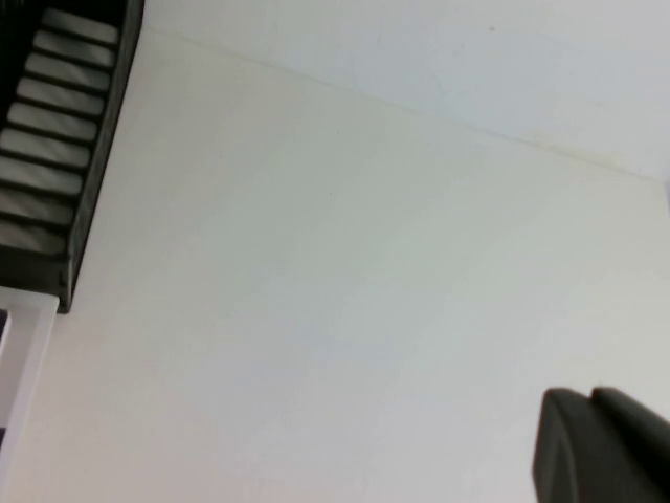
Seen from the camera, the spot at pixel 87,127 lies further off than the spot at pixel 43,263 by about 127 millimetres.
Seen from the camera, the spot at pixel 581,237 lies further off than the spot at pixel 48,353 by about 219 millimetres.
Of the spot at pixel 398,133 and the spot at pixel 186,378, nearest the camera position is the spot at pixel 186,378.
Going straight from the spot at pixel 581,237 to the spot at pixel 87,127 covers 466 millimetres.
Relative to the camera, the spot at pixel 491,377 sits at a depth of 539 millimetres.
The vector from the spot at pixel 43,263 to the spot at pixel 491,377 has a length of 361 millimetres.
